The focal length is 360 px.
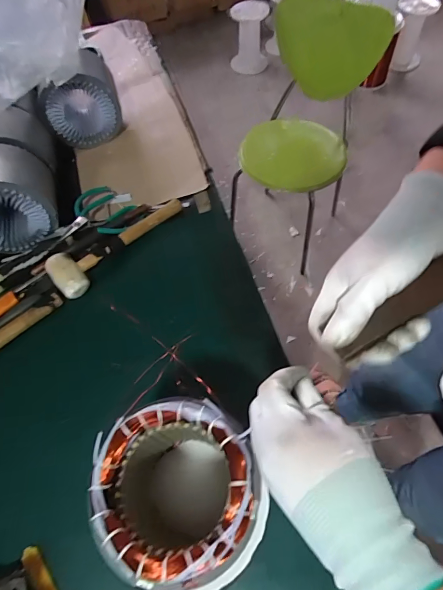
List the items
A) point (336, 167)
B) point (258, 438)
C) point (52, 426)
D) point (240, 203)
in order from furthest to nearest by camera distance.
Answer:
point (240, 203) → point (336, 167) → point (52, 426) → point (258, 438)

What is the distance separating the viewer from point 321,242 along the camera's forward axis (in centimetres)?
156.8

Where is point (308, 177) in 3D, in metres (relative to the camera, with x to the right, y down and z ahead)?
(0.276, -0.375, 1.158)

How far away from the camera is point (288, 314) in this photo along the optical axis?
1.41 metres

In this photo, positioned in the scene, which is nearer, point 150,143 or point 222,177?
point 150,143

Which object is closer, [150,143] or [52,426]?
[52,426]

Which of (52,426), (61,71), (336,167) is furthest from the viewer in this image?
(336,167)

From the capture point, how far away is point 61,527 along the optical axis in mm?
509

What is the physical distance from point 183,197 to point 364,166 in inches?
58.69

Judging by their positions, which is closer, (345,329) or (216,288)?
(345,329)

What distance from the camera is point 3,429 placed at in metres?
0.56

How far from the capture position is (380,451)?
1.15m

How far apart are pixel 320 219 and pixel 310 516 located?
5.125 feet

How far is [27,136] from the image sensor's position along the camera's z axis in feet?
2.41

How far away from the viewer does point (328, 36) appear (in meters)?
1.15

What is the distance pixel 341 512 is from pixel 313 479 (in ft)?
0.07

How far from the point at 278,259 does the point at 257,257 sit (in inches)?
3.57

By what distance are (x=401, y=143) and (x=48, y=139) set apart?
1834 millimetres

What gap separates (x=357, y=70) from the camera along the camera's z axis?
4.062 feet

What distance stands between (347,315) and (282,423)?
0.10 m

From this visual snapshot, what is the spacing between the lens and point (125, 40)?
1.05 meters

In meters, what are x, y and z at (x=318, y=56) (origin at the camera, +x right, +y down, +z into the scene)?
(0.320, -0.785, 1.197)

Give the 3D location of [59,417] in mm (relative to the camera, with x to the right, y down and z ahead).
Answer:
(-267, 202, 600)
